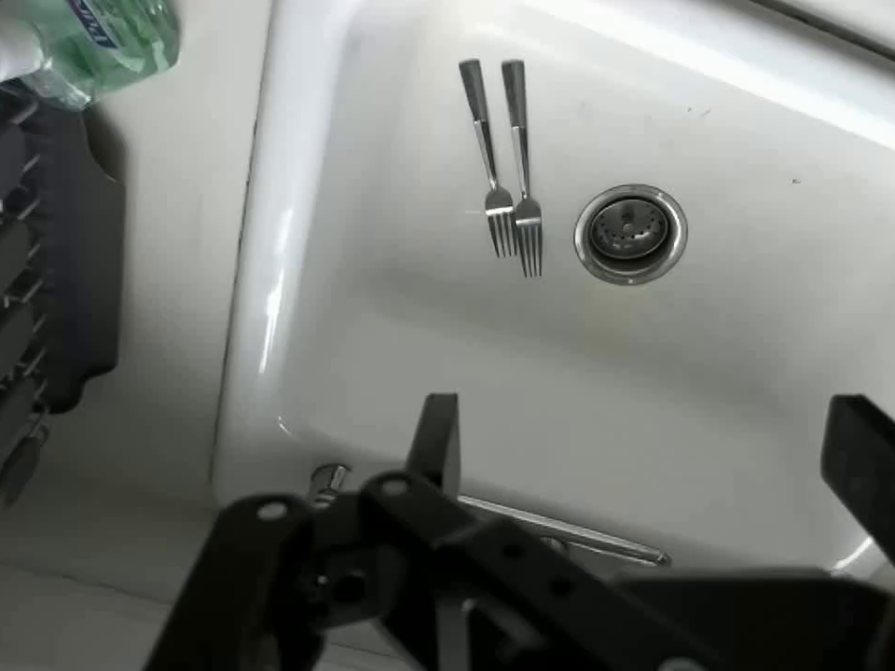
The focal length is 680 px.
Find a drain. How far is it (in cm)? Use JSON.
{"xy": [632, 234], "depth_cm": 70.1}
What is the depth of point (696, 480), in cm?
73.3
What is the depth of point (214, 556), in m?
0.097
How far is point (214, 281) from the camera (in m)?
0.528
